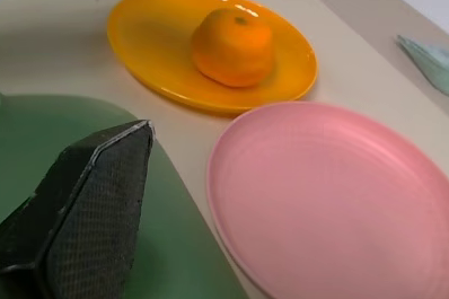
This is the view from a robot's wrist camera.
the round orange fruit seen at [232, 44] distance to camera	37.4 centimetres
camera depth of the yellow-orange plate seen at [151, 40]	41.4 centimetres
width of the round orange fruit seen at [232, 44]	7.4 centimetres
